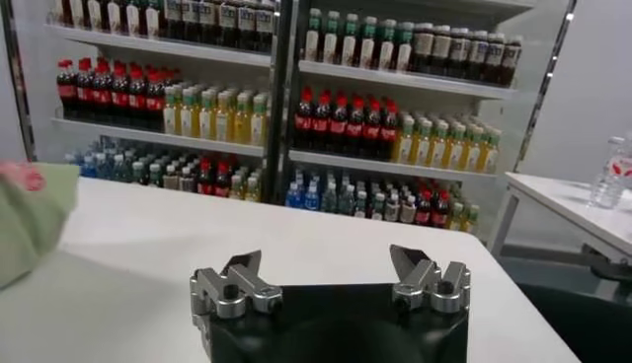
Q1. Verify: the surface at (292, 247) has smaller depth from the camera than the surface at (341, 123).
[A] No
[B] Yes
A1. [B] Yes

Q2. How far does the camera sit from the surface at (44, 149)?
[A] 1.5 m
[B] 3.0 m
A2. [A] 1.5 m

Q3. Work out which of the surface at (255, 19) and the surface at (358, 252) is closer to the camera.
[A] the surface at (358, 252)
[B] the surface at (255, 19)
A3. [A] the surface at (358, 252)

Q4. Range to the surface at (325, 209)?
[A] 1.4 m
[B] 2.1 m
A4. [A] 1.4 m

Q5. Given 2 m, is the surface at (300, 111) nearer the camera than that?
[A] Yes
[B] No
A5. [A] Yes

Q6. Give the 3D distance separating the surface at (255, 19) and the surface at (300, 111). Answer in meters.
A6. 0.4 m

